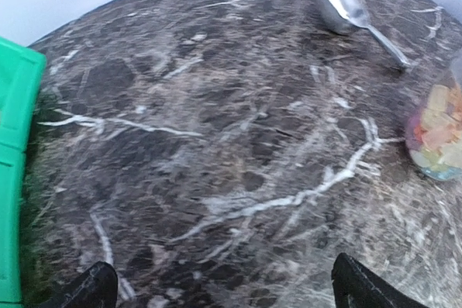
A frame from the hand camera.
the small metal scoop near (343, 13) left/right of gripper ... Right
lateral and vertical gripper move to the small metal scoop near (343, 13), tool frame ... 13.0 centimetres to the right, 10.9 centimetres up
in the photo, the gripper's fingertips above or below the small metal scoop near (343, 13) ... Below
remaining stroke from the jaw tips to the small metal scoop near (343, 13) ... 21.4 centimetres
